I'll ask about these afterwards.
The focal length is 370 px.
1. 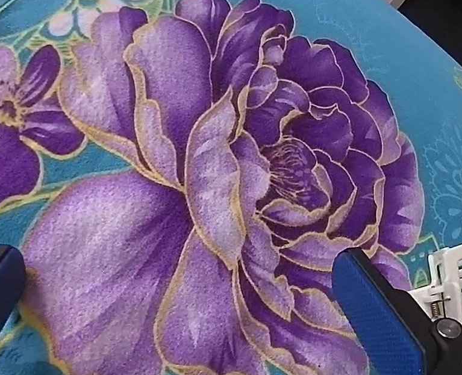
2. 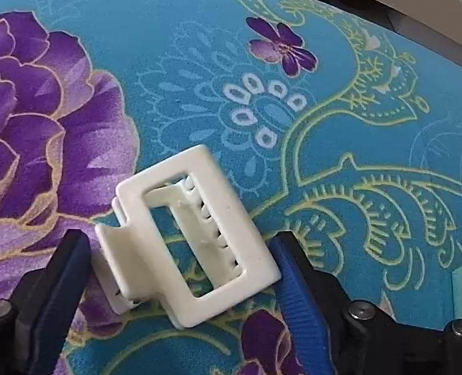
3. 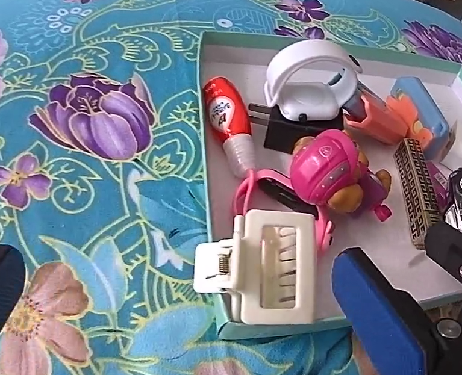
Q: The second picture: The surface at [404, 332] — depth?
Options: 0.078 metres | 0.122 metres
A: 0.078 metres
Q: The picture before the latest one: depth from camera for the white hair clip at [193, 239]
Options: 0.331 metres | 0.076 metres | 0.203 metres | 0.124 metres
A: 0.124 metres
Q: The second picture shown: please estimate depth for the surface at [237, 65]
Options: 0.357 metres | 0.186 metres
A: 0.186 metres
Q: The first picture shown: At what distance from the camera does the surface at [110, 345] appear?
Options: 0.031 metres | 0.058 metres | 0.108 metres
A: 0.108 metres
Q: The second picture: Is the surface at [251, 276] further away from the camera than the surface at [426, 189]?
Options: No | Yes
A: No
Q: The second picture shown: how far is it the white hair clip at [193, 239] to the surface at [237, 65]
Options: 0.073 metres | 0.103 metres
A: 0.103 metres
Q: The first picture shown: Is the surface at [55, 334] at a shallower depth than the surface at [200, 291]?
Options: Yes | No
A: Yes
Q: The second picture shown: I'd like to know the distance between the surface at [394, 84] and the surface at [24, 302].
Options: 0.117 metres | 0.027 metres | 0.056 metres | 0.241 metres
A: 0.241 metres
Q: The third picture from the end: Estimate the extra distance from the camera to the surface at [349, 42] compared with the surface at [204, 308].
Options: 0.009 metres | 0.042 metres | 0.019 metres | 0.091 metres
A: 0.091 metres
